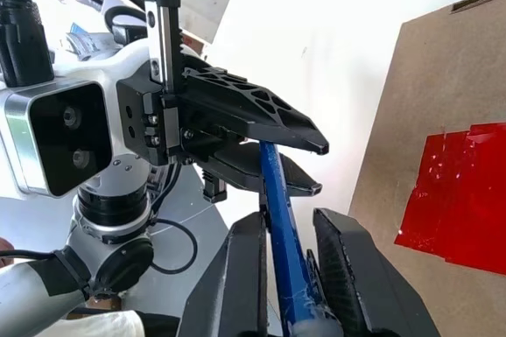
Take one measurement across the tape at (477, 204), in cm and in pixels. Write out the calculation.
Real size ≈ 5.1 cm
Edges: (477, 124), (477, 269)
Size in pixels = 269 - 124 = 145 px
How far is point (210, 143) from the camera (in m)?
0.165
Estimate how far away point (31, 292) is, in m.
0.271
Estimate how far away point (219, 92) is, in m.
0.148
